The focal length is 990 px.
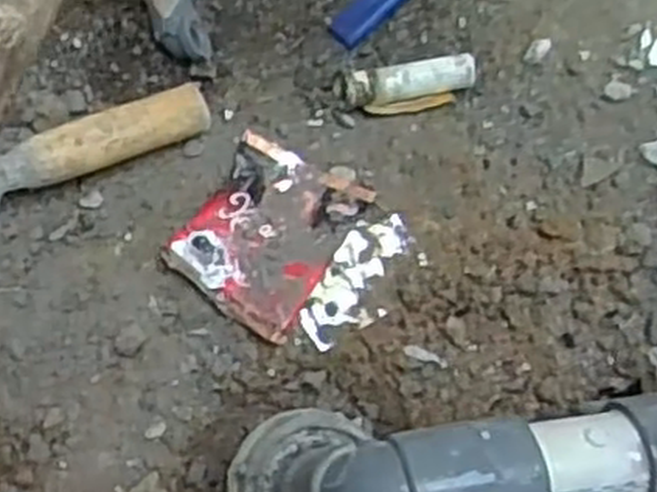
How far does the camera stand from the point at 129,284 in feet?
1.894

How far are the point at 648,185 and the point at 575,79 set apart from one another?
3.23 inches

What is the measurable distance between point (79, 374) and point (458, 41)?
12.93 inches

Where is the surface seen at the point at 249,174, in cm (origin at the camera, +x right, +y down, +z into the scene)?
(-5.0, -4.4, 60.0)

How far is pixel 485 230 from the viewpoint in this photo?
0.630m

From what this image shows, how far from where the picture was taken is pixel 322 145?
631 millimetres

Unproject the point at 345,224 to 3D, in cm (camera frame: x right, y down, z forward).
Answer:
(0.8, -1.3, 59.7)

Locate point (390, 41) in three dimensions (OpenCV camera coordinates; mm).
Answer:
(38, -135, 658)

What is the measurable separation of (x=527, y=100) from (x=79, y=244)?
304mm

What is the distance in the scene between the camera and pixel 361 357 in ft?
1.950

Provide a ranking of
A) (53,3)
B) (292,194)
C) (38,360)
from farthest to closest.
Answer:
1. (292,194)
2. (38,360)
3. (53,3)

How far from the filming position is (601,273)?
63.2cm

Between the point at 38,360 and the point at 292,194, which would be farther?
the point at 292,194

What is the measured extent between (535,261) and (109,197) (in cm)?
26.0

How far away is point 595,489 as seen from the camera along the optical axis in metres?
0.369

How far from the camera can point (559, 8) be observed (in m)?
0.692

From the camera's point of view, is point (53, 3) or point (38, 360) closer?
point (53, 3)

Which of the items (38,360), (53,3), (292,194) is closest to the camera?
(53,3)

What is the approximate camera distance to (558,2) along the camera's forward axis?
692mm

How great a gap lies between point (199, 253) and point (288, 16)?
18.0 centimetres

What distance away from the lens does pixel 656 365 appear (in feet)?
2.047

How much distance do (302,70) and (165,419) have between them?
0.241 m

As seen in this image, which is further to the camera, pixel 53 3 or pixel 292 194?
pixel 292 194
